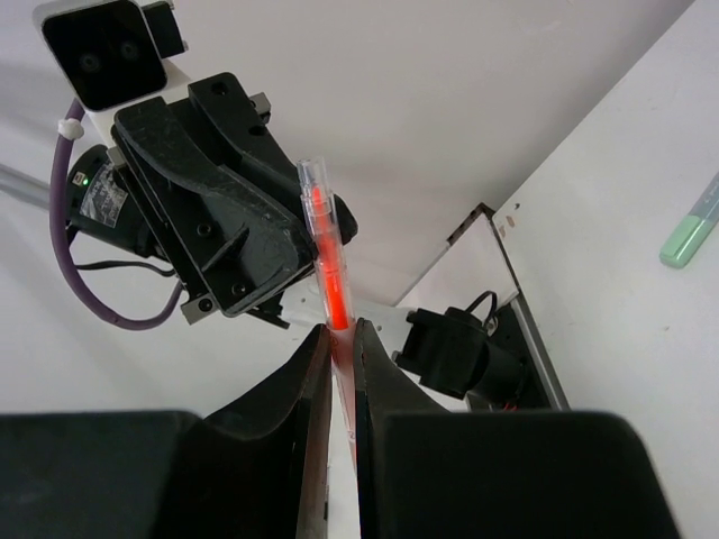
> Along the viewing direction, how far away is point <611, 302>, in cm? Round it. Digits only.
44
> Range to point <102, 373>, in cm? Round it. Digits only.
103
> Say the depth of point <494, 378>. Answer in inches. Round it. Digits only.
18
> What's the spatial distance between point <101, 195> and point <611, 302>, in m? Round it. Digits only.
0.45
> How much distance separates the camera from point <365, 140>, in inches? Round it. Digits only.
26
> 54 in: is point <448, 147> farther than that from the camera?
Nope.
